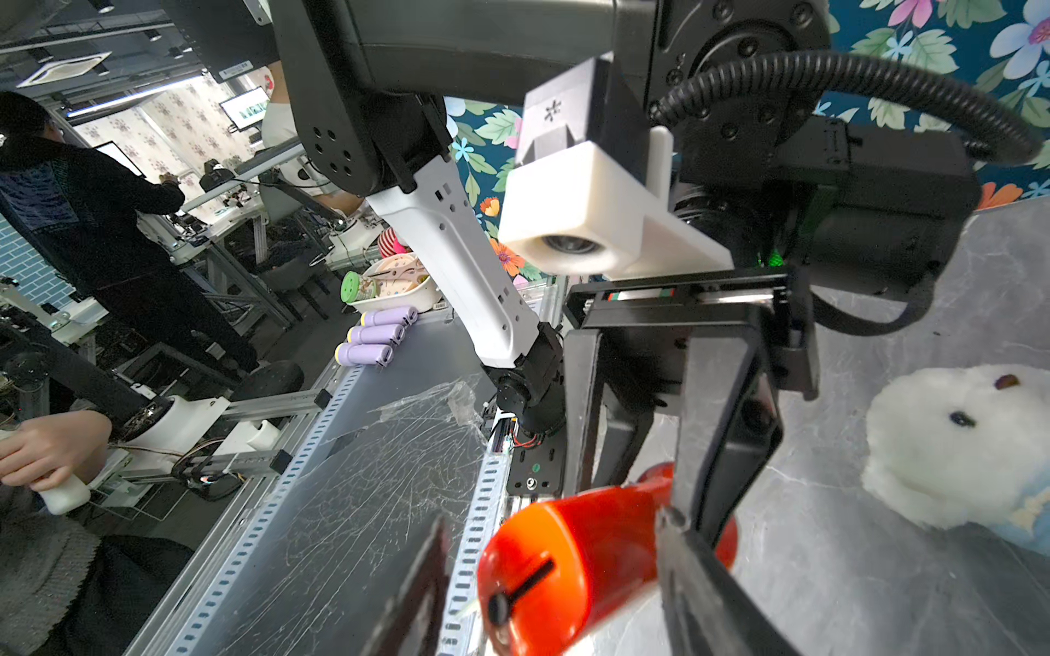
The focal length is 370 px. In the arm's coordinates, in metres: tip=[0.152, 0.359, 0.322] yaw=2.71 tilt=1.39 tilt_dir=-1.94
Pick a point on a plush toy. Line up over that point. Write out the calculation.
Plush toy: at (957, 468)
Where the gripper would land: (544, 529)
Gap right in the picture ≈ 0.233 m
Gap up in the picture ≈ 0.103 m
Picture right, in the arm's axes = (cos(yaw), sin(yaw)) = (cos(2.71), sin(2.71)) = (-0.908, 0.418)
Picture up, in the arm's axes = (-sin(yaw), cos(yaw)) = (-0.418, -0.908)
Move = gap right × picture right + gap up × picture up = 0.233 × (-0.908, 0.418) + 0.103 × (-0.418, -0.908) = (-0.255, 0.004) m
Target = tip + move = (0.152, 0.359) + (-0.255, 0.004) = (-0.103, 0.363) m
Length of the move = √((-0.255)² + 0.004²) = 0.255 m
Lined up before moving (within 0.02 m)? 0.255 ≥ 0.02, so no
